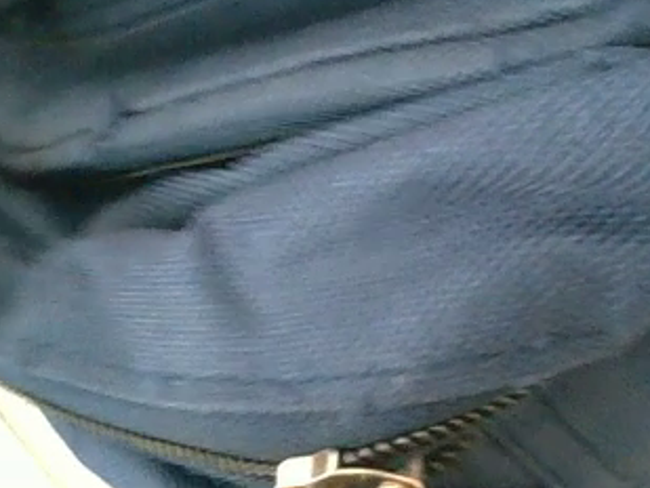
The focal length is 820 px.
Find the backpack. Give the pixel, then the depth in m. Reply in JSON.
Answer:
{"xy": [539, 188], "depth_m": 0.080}

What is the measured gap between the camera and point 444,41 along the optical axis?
9.6 centimetres

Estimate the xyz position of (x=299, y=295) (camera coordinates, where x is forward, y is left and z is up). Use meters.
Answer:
(0.092, 0.003, -0.006)

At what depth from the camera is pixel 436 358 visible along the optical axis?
0.273ft

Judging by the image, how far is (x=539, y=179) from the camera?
80 millimetres

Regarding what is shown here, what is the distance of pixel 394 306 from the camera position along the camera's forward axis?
0.09 meters

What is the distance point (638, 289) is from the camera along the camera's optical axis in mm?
79

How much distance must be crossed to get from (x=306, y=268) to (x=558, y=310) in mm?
28

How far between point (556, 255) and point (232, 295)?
1.47 inches

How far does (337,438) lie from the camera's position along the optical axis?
0.09 meters

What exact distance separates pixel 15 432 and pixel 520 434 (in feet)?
1.04

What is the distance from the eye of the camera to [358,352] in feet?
0.28

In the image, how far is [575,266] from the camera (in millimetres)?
80

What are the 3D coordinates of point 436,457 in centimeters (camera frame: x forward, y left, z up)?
(8.7, -1.2, -2.3)
